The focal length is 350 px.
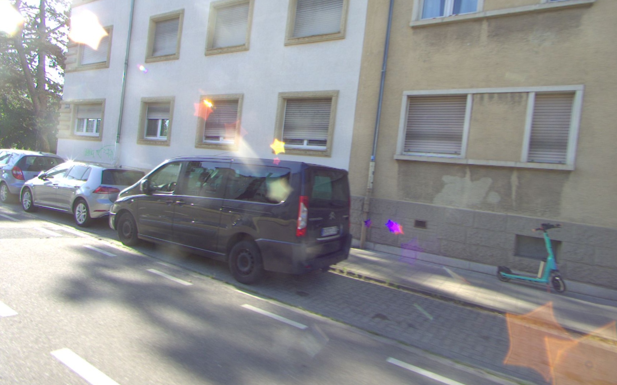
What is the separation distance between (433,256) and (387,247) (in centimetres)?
110

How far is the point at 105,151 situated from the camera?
618 inches

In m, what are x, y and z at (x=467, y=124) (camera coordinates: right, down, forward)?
(3.56, -1.47, 7.83)

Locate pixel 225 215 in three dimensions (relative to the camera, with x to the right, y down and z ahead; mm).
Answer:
(-1321, 358, 5672)

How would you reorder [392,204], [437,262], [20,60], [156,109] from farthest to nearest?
[20,60] → [156,109] → [392,204] → [437,262]

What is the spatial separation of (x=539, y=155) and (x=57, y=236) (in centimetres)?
995

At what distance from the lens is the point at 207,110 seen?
495 inches

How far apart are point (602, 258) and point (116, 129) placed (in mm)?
16703

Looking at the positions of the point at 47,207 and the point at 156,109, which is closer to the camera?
the point at 47,207

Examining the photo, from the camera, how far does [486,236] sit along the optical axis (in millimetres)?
7423

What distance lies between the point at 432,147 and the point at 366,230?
2.51 m

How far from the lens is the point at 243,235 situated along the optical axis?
18.9 feet

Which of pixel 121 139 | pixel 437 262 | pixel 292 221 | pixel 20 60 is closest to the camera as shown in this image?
pixel 292 221

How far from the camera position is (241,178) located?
18.7ft

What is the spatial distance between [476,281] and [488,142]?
2.92 metres

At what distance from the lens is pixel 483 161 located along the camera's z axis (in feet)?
24.6

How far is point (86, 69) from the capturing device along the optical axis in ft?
54.9

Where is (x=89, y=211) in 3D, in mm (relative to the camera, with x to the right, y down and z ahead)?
(-4993, 426, 8293)

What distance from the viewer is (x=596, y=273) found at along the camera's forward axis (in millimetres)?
6404

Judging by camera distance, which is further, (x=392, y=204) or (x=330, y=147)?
(x=330, y=147)

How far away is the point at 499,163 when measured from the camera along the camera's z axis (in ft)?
24.1

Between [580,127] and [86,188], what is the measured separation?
34.8ft

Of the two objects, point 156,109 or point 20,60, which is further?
point 20,60
